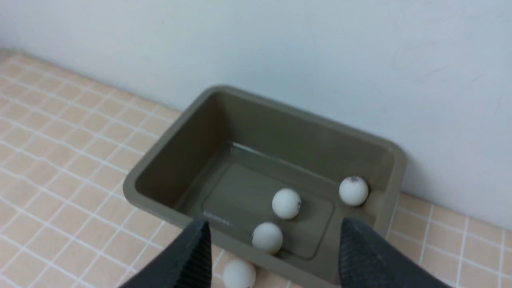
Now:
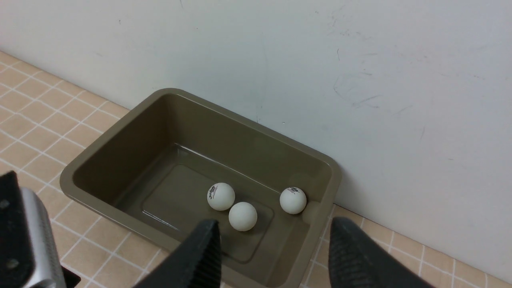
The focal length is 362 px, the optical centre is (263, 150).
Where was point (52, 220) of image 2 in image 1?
[119, 227]
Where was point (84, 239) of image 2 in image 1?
[150, 244]
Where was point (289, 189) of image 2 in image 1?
[348, 179]
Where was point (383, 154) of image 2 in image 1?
[452, 134]
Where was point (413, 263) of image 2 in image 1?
[495, 250]
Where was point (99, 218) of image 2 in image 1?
[162, 223]
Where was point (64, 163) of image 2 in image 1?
[125, 171]
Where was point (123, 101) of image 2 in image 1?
[173, 102]
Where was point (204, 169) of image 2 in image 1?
[258, 164]
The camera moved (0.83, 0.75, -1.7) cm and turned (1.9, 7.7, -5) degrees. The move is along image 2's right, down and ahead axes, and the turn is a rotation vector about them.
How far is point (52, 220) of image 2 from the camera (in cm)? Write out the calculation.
Match in image 1: (119, 227)
Lens distortion: small
With the camera's turn undone = (119, 227) rotated by (-1.9, -7.7, 5) degrees = (50, 229)
Parallax in y = 229 − 220 = 9 px, too small to triangulate
Depth ≈ 48.1 cm
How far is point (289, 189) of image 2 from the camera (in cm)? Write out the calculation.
Match in image 1: (348, 179)
Lens distortion: small
With the camera's turn undone = (348, 179) rotated by (-1.9, -7.7, 5) degrees = (295, 195)
Parallax in x = 295 − 289 = 6 px, too small to triangulate
Depth ≈ 53.9 cm
